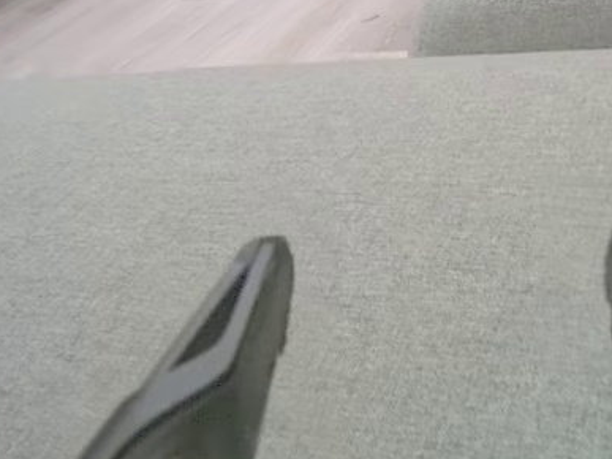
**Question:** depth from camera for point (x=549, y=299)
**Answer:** Relative to the camera, point (x=549, y=299) sits at a depth of 19.6cm.

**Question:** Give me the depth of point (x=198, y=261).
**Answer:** The estimated depth of point (x=198, y=261) from the camera is 26.2cm.

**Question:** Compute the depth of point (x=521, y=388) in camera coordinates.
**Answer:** Point (x=521, y=388) is at a depth of 17.7cm.

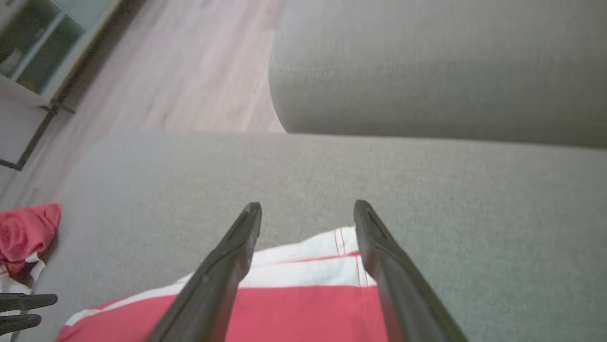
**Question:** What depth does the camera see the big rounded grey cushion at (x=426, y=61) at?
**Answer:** Measured from the camera, the big rounded grey cushion at (x=426, y=61) is 28.5cm away.

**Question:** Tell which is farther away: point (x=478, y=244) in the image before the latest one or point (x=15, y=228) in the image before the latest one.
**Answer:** Of point (x=478, y=244) in the image before the latest one and point (x=15, y=228) in the image before the latest one, the more remote from the camera is point (x=15, y=228) in the image before the latest one.

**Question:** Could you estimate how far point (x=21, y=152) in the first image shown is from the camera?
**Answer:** The estimated depth of point (x=21, y=152) in the first image shown from the camera is 39.3cm.

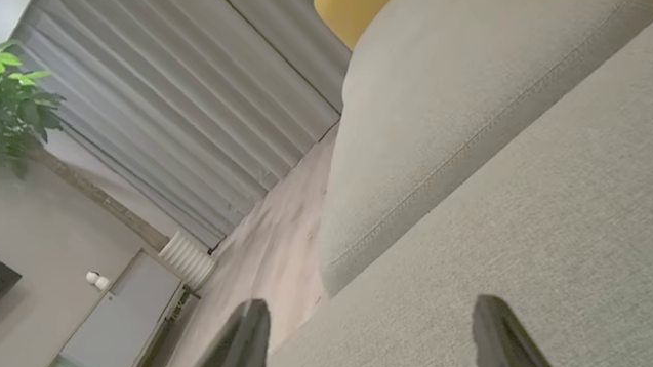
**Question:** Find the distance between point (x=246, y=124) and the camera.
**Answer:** The estimated depth of point (x=246, y=124) from the camera is 409.7cm.

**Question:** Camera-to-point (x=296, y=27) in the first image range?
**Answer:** Point (x=296, y=27) in the first image lies at roughly 154.2cm from the camera.

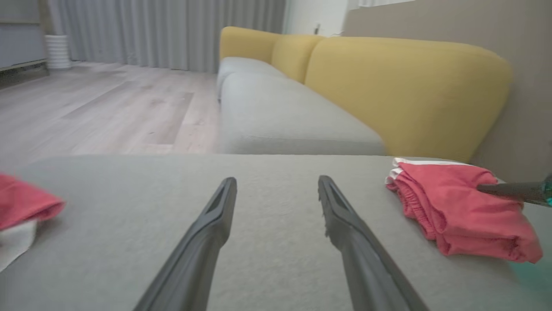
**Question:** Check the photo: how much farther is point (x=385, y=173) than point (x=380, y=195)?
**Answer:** The depth gap between point (x=380, y=195) and the farther point (x=385, y=173) is 7.5cm.

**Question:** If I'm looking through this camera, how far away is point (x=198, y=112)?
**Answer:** From where the picture was taken, point (x=198, y=112) is about 171.0cm away.

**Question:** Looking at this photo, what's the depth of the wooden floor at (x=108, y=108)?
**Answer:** The camera sees the wooden floor at (x=108, y=108) at a depth of 151.0cm.

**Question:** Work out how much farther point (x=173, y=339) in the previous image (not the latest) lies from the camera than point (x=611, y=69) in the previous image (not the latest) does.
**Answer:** The depth gap between point (x=611, y=69) in the previous image (not the latest) and the farther point (x=173, y=339) in the previous image (not the latest) is 269.7cm.

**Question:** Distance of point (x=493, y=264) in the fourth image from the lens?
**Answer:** The distance from the camera to point (x=493, y=264) in the fourth image comes out to 25.3cm.

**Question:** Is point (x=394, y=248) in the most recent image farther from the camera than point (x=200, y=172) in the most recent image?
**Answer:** No

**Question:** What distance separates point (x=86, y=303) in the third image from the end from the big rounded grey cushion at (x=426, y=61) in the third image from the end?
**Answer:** The actual distance between point (x=86, y=303) in the third image from the end and the big rounded grey cushion at (x=426, y=61) in the third image from the end is close to 51.6cm.

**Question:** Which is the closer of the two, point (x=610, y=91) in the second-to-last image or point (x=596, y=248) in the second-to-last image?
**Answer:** Between point (x=596, y=248) in the second-to-last image and point (x=610, y=91) in the second-to-last image, the nearer to the camera turns out to be point (x=596, y=248) in the second-to-last image.

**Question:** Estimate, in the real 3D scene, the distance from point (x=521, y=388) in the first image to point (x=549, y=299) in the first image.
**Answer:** As the crow flies, point (x=521, y=388) in the first image to point (x=549, y=299) in the first image is 3.0cm.

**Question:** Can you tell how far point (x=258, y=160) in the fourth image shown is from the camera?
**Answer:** Along the camera's viewing axis, point (x=258, y=160) in the fourth image shown is 41.0cm out.

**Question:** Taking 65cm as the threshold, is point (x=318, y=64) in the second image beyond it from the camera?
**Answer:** No

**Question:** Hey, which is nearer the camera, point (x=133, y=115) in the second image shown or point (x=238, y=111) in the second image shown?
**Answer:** When point (x=133, y=115) in the second image shown and point (x=238, y=111) in the second image shown are compared by distance to the camera, the closer is point (x=238, y=111) in the second image shown.

